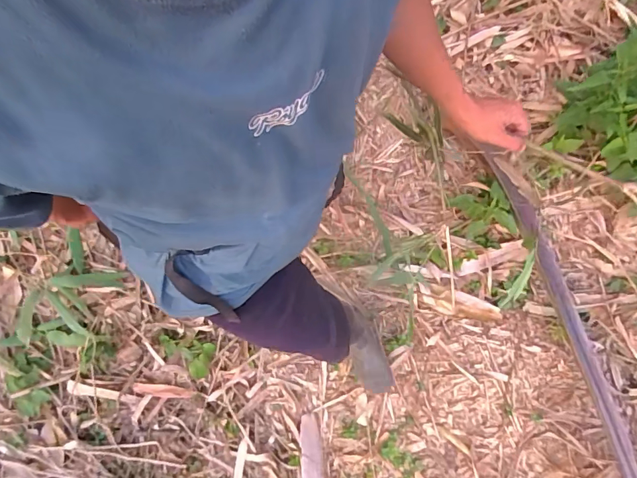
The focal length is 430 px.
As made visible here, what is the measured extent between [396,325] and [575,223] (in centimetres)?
72.0

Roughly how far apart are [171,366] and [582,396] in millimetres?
1290

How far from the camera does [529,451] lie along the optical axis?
4.303 feet

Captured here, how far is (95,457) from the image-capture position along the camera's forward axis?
1.318 metres

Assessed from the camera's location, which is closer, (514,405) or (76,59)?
(76,59)

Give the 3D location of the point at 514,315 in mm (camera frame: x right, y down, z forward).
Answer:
(638, 249, 1386)

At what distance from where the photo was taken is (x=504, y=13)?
5.402 ft

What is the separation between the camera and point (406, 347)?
1.360 m

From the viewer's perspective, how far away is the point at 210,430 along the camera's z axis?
1309 mm

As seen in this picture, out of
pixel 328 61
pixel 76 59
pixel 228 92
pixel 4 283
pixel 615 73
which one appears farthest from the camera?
pixel 4 283

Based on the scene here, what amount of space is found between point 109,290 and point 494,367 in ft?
4.247

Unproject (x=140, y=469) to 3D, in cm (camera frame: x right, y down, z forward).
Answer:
(-55.0, 70.9, 131.5)

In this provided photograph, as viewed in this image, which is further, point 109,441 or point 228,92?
point 109,441

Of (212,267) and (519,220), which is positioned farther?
(519,220)

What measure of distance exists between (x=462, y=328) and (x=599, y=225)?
1.947 ft

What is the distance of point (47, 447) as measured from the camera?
135.9 cm

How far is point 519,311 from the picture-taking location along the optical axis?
4.555 feet

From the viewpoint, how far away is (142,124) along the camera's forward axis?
0.745 feet

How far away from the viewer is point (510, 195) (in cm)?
133.5

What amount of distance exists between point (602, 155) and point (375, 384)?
1.013 metres

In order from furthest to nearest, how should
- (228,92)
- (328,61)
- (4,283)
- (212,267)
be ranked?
(4,283) > (212,267) > (328,61) > (228,92)

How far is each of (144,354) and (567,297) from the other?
1.353 meters

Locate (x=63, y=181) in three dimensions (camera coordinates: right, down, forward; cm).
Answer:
(-14.2, -3.2, 23.8)
